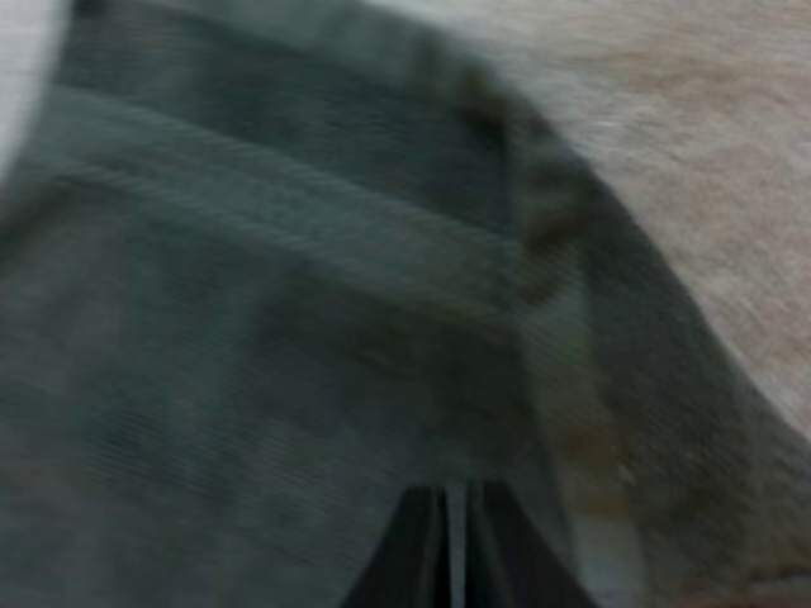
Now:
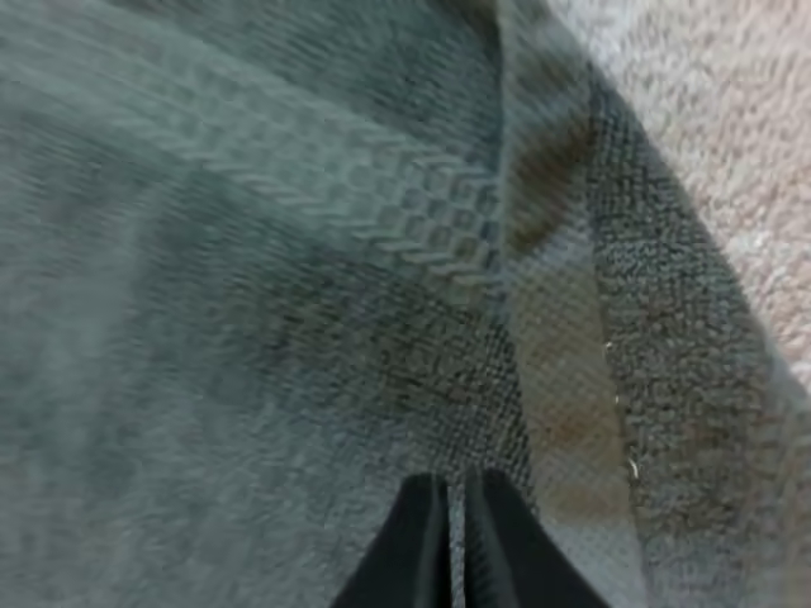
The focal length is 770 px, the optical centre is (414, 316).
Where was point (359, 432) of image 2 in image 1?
[418, 447]
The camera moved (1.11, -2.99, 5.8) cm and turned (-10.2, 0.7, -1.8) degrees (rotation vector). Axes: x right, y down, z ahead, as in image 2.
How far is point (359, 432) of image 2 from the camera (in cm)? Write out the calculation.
In image 1: (418, 447)
Lens distortion: small
Without the rotation = (418, 447) rotated by (10.2, -0.7, 1.8) degrees = (407, 309)
Parallax in y = 309 − 432 = -123 px
Pixels from centre = 309 − 316 = -7 px
Depth = (focal length × move down − pixels from centre × move ahead) ÷ parallax = (770 × (-2.99) − (-7) × 5.8) ÷ (-123) = (-2302.3 − (-40.6)) ÷ (-123) = -2261.7 ÷ (-123) = 18.4 cm
